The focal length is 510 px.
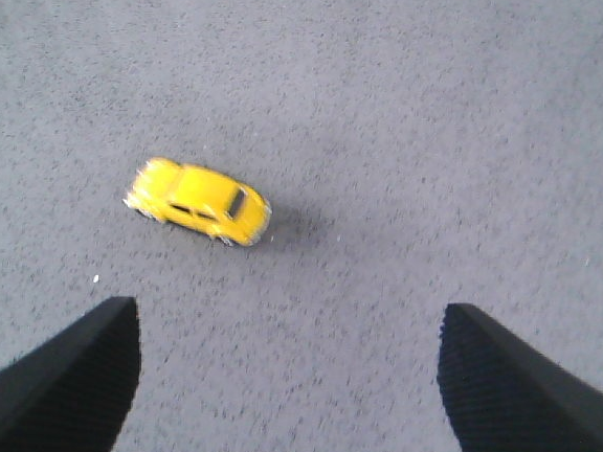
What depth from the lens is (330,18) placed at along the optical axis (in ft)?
1.685

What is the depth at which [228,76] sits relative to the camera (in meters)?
0.476

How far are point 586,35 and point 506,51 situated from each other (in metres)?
0.090

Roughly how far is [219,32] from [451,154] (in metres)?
0.249

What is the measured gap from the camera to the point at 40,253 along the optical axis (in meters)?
0.394

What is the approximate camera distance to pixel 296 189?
0.429 m

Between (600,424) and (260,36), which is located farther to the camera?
(260,36)

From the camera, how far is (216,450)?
1.122ft

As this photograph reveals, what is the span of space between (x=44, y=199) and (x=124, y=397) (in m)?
0.354

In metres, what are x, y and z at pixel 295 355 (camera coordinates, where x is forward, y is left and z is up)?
(0.371, 0.004, -0.092)

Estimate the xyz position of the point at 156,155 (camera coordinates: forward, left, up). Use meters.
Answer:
(0.436, 0.123, 0.060)

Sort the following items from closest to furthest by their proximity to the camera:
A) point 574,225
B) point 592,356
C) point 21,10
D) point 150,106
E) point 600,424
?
point 600,424, point 592,356, point 574,225, point 150,106, point 21,10

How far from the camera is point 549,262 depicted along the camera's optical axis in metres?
0.413

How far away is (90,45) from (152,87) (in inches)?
3.06

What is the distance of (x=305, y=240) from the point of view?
0.410m

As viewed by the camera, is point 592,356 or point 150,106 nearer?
point 592,356

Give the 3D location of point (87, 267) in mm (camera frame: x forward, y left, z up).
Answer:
(391, 162, -31)

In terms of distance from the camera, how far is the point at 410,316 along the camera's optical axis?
0.388 m

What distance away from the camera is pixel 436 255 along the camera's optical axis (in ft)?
1.346

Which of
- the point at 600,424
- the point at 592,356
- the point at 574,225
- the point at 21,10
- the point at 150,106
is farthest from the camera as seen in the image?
the point at 21,10

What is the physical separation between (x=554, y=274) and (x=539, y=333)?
1.99 inches

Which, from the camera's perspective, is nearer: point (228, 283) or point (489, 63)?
point (228, 283)

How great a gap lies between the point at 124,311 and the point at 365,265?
0.311 m
